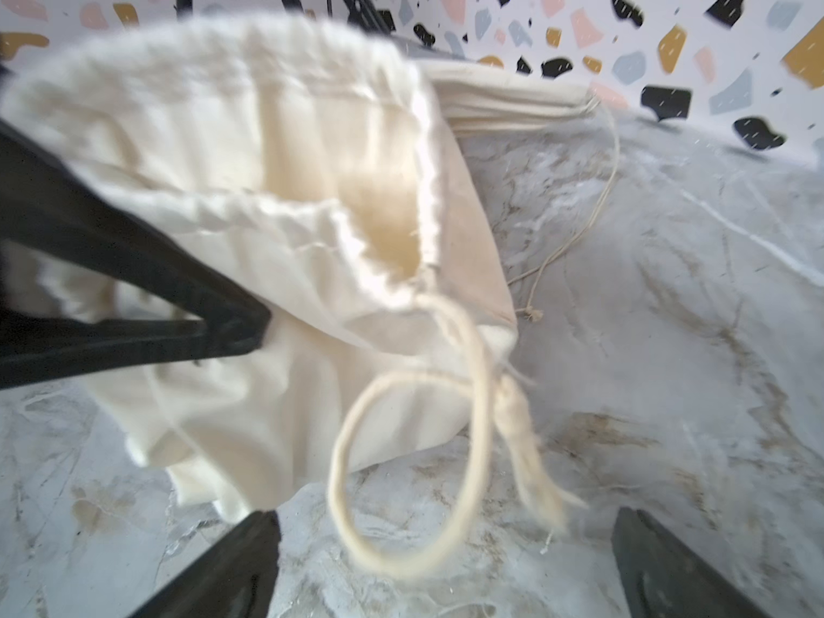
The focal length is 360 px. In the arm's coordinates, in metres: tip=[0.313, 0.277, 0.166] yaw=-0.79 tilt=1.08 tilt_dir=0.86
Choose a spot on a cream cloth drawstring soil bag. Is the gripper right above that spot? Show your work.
Cream cloth drawstring soil bag: at (262, 131)
Going straight down, the gripper lands at: (485, 564)
Error right in the picture ≈ -0.034 m
Error up in the picture ≈ 0.064 m
Picture right, in the arm's axes = (cos(yaw), sin(yaw)) = (cos(-0.79), sin(-0.79)) = (0.704, -0.710)
Picture up, in the arm's axes = (-sin(yaw), cos(yaw)) = (0.710, 0.704)
Move = error right × picture right + error up × picture up = -0.034 × (0.704, -0.710) + 0.064 × (0.710, 0.704) = (0.022, 0.069) m
Target = tip + move = (0.313, 0.277) + (0.022, 0.069) = (0.335, 0.346) m
Length of the move = √(0.022² + 0.069²) = 0.072 m
Lined up (within 0.02 m)? 0.072 ≥ 0.02, so no
